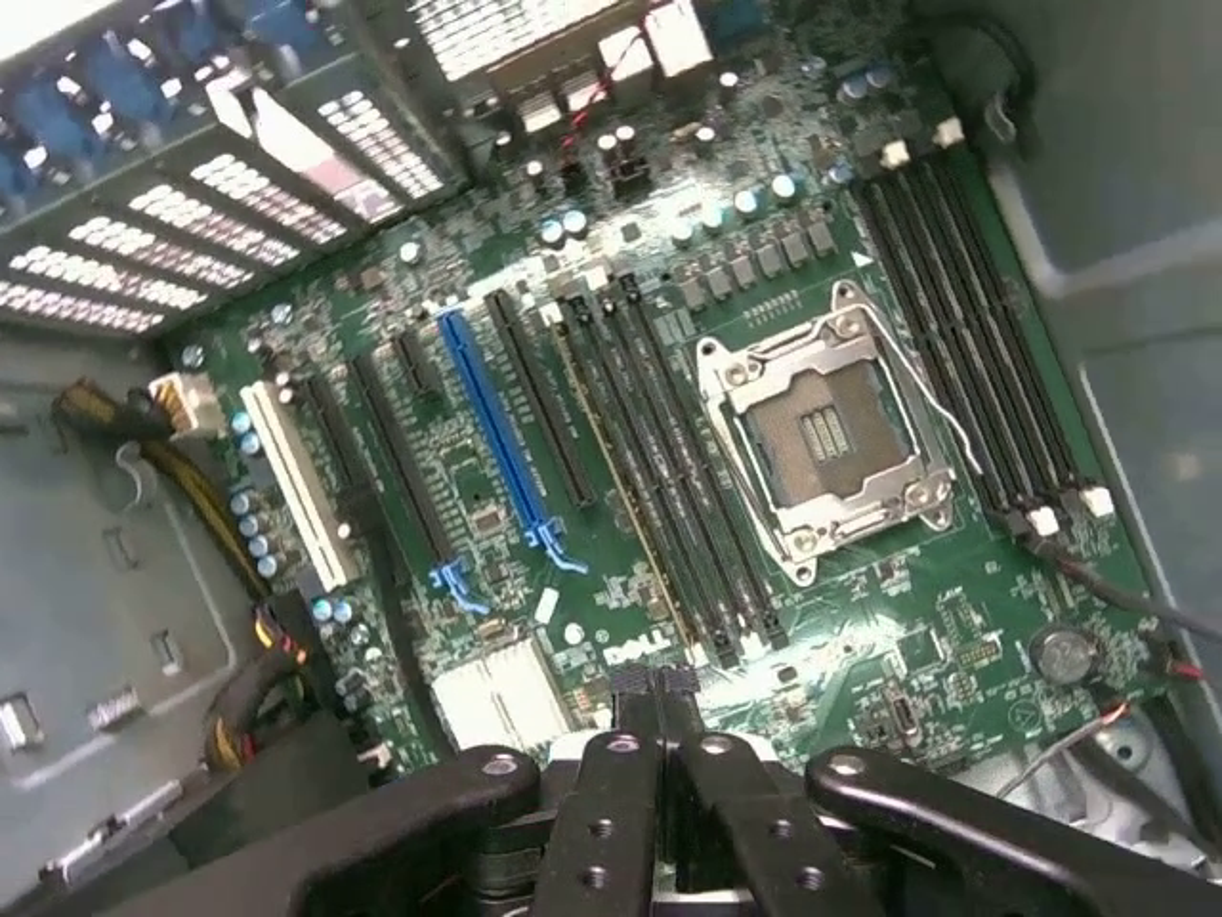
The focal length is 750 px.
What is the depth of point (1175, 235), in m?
0.210
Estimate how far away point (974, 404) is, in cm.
28.2
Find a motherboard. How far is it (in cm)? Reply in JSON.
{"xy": [707, 396], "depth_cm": 29.0}
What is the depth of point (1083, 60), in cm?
21.8
